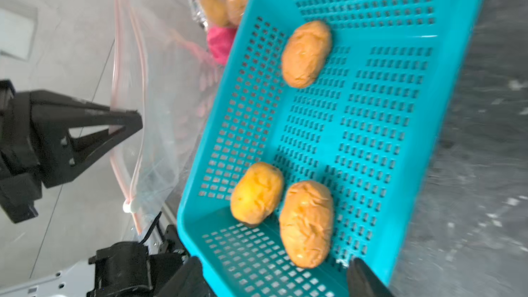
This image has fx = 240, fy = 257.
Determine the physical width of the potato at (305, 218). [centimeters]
approximately 6.0 cm

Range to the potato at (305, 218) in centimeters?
approximately 26.0 cm

